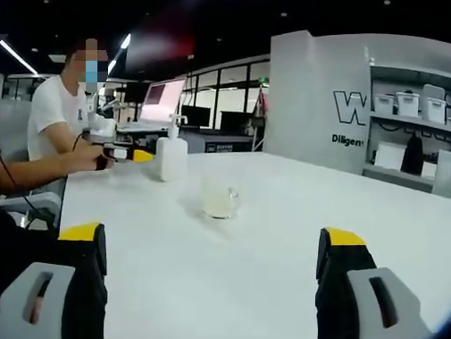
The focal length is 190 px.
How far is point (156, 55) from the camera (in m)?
0.78
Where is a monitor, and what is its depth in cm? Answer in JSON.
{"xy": [197, 114], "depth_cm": 328.6}
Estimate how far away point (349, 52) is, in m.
1.90
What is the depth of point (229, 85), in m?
4.16
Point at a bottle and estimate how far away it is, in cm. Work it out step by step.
Location: (171, 157)
Edge pixels: (156, 148), (187, 148)
Span in pixels = 187 - 156 = 31 px
Actual span ≈ 8.9 cm
Depth = focal length · actual span / span in pixels = 190 · 8.9 / 31 = 54.5 cm
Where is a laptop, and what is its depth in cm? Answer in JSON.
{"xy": [163, 95], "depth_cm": 89.4}
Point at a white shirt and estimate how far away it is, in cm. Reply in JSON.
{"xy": [54, 105], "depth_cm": 57.9}
